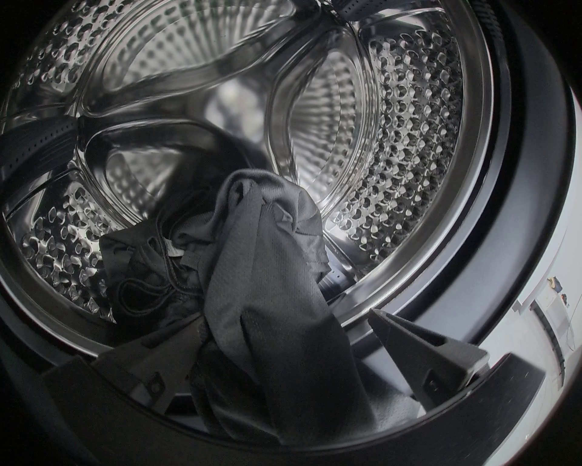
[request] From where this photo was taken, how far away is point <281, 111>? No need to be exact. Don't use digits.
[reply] seventeen centimetres
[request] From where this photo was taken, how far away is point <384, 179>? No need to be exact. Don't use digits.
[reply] twenty-four centimetres
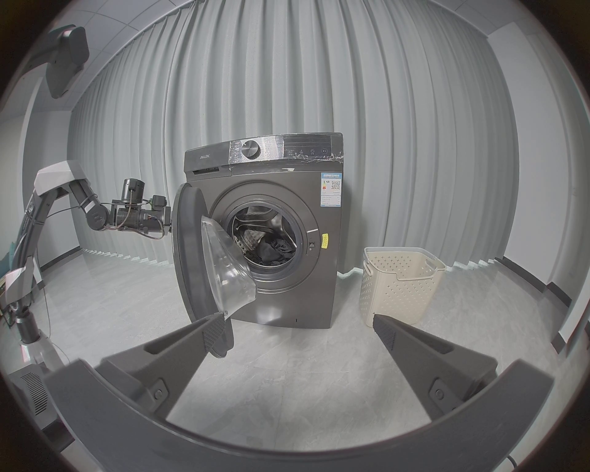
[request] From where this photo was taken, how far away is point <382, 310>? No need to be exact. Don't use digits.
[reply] sixty-four centimetres
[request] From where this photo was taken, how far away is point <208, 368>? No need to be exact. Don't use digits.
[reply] forty-nine centimetres
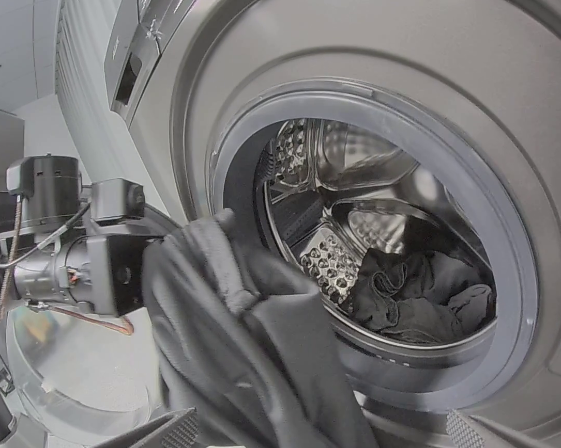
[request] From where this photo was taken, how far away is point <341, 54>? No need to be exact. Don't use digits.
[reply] thirteen centimetres
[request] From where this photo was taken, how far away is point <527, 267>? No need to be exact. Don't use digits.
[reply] ten centimetres
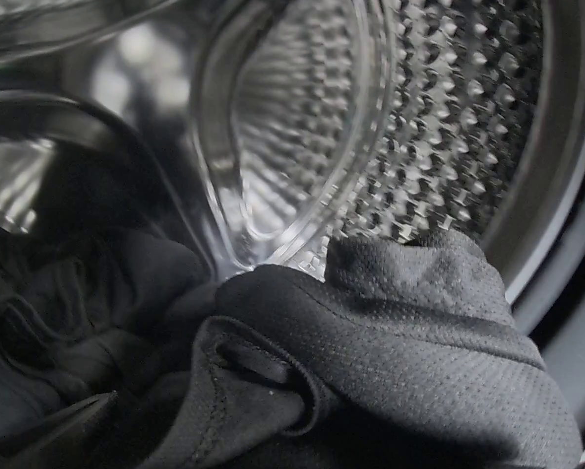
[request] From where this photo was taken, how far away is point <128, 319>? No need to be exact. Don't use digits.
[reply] fourteen centimetres
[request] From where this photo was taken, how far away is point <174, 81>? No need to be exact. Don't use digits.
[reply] sixteen centimetres
